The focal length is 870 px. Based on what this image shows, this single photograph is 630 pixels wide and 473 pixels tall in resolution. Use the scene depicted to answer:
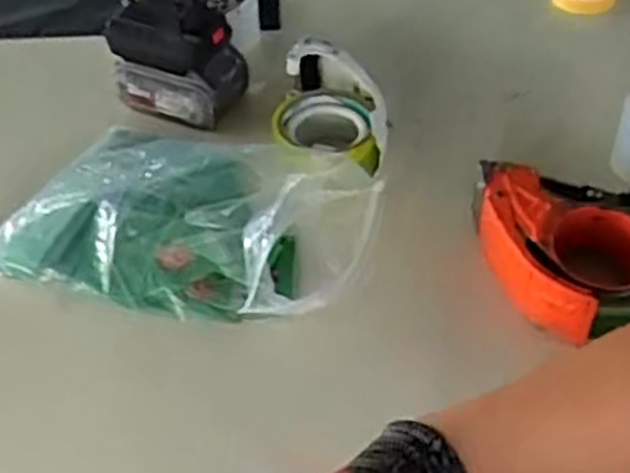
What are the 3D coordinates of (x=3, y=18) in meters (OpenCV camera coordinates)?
(-0.329, -0.231, 0.930)

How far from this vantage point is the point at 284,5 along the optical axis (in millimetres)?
928

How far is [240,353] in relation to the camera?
644 millimetres

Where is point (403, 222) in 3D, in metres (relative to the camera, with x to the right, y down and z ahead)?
(0.072, -0.011, 0.708)

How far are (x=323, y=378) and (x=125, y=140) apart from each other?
26.0 centimetres

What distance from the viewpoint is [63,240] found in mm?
653

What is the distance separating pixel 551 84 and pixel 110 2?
0.428m

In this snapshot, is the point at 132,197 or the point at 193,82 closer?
the point at 132,197

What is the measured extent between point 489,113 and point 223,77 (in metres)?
0.242

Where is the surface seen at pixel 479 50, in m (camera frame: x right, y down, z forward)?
(0.165, -0.186, 0.869)

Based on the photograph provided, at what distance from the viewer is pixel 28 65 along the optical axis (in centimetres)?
83.8

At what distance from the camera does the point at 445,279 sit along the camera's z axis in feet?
2.267

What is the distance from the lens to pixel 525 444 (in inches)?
16.59

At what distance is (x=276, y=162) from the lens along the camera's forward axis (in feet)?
2.192

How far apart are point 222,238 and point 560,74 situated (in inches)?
14.81

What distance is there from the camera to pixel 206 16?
28.75 inches

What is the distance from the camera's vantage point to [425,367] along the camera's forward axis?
26.08 inches

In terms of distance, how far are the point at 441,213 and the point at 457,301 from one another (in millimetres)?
82

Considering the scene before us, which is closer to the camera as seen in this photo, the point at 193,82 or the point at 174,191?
the point at 174,191

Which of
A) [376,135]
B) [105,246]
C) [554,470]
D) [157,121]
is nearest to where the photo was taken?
[554,470]

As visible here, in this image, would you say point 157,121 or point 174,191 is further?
point 157,121

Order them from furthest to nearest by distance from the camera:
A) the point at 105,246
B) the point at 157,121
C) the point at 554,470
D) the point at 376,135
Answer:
the point at 157,121, the point at 376,135, the point at 105,246, the point at 554,470

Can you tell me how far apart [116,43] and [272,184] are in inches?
8.85
